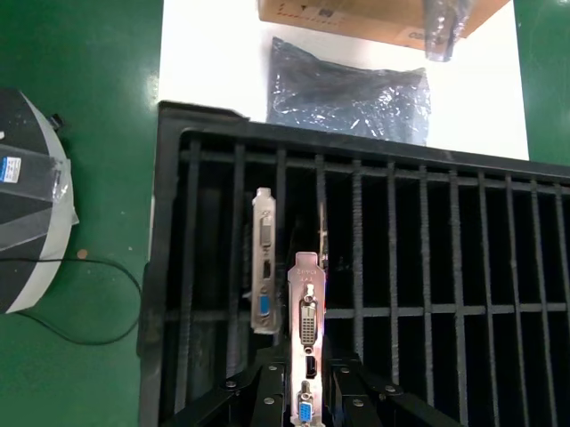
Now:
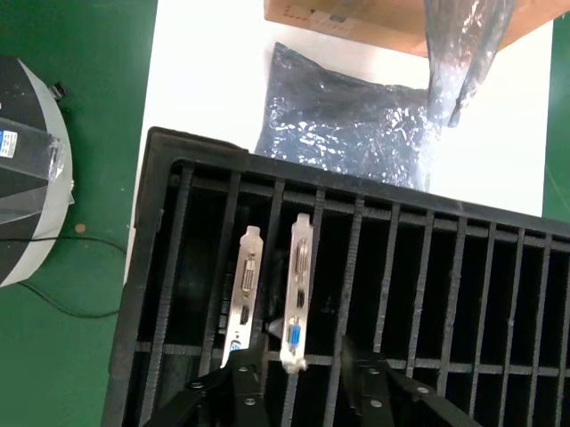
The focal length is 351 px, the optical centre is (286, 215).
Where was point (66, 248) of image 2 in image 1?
[69, 274]
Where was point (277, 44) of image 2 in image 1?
[274, 38]
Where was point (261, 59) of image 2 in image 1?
[260, 53]
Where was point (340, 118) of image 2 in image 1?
[338, 100]
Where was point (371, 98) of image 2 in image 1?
[363, 82]
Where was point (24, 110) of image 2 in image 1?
[26, 137]
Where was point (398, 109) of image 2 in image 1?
[389, 89]
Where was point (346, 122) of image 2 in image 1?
[343, 102]
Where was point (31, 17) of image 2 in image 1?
[28, 56]
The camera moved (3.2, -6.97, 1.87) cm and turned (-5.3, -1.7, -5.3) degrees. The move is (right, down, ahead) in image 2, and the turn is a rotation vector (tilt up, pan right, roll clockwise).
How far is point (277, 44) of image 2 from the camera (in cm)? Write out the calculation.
Same point in image 1: (274, 38)
Lens distortion: small
Without the rotation = (274, 38) rotated by (5.3, 1.7, 5.3) degrees = (303, -5)
Parallax in y = -5 - 44 = -49 px
Pixels from centre = -5 - 215 = -220 px
Depth = (focal length * move down - pixels from centre * move ahead) / parallax = (351 * (-6.97) - (-220) * 1.87) / (-49) = (-2446.47 - (-411.4)) / (-49) = -2035.07 / (-49) = 41.5 cm
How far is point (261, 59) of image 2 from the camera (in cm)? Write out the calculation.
Same point in image 1: (260, 53)
Lens distortion: small
Without the rotation = (260, 53) rotated by (5.3, 1.7, 5.3) degrees = (287, 11)
Parallax in y = 11 - 59 = -48 px
Pixels from centre = 11 - 215 = -204 px
Depth = (focal length * move down - pixels from centre * move ahead) / parallax = (351 * (-6.97) - (-204) * 1.87) / (-48) = (-2446.47 - (-381.48)) / (-48) = -2064.99 / (-48) = 43.0 cm
